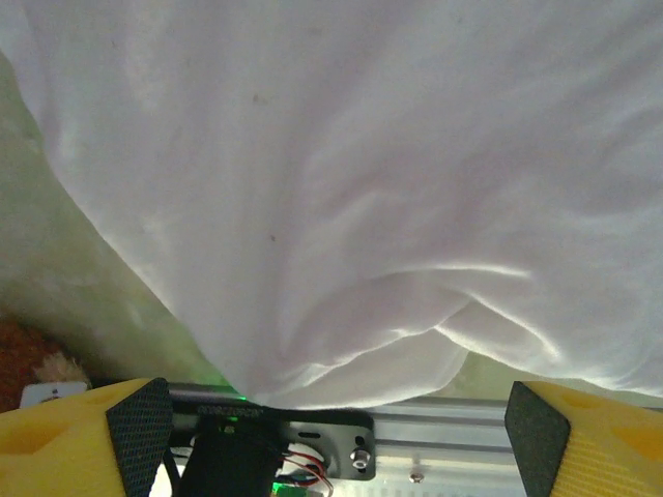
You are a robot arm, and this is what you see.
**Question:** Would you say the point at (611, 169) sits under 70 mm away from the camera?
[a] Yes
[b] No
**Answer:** b

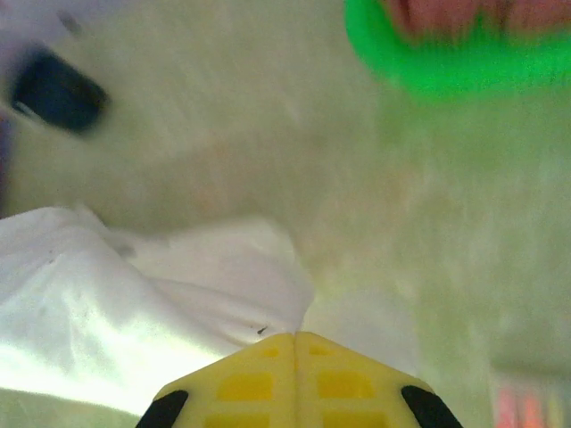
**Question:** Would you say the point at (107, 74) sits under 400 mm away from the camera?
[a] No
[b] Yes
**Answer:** a

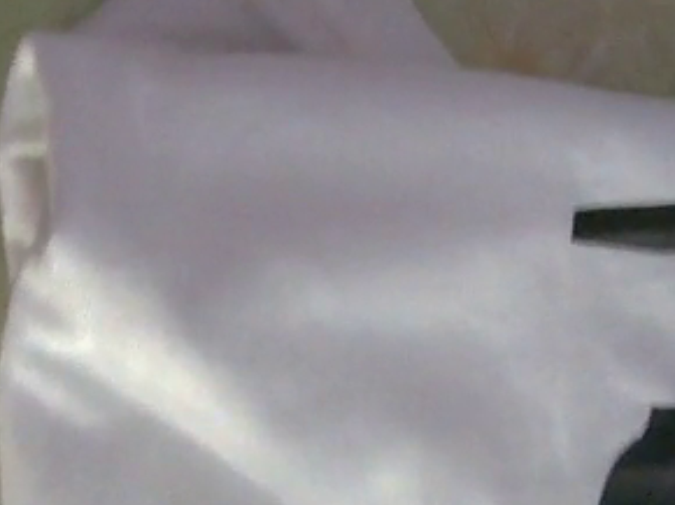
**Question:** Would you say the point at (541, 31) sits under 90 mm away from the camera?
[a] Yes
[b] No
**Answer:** b

